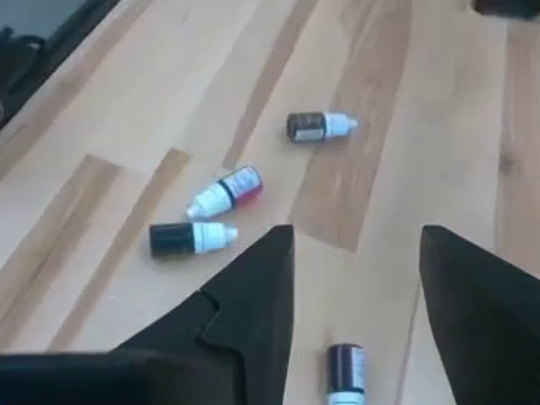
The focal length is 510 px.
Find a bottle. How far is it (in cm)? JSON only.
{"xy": [236, 187], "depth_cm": 30.3}
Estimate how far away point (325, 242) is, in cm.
31.4
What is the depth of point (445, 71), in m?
0.434
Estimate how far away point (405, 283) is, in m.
0.308
